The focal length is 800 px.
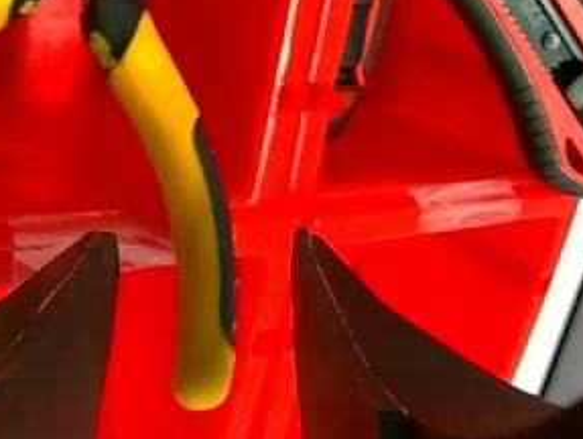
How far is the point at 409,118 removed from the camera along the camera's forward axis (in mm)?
289

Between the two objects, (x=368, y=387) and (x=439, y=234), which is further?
(x=439, y=234)

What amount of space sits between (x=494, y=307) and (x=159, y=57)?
0.172 metres

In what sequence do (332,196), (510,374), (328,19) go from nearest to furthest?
1. (328,19)
2. (332,196)
3. (510,374)

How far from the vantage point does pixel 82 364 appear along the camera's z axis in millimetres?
117

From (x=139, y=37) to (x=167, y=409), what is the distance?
0.373ft

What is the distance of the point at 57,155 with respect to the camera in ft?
0.614

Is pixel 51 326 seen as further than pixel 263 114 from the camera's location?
No

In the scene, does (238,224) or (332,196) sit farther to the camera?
(332,196)

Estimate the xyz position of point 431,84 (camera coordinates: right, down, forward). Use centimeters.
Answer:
(5.1, -4.9, 29.1)

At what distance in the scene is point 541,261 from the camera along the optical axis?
27.2 centimetres

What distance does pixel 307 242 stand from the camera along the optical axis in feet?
0.446

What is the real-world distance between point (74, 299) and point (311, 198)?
95 millimetres

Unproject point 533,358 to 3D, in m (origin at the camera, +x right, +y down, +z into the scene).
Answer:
(0.139, 0.080, 0.476)

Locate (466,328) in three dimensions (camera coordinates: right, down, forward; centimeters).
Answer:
(6.3, 3.9, 29.8)

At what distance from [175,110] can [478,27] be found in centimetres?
10.1

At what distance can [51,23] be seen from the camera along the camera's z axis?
0.708 ft

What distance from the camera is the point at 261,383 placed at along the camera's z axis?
20.8 centimetres

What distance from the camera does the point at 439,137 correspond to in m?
0.271

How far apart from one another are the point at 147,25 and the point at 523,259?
16.6 centimetres

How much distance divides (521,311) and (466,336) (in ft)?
0.083

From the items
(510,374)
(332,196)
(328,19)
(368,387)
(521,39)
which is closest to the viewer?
(368,387)

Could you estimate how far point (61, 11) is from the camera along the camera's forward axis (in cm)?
21.6
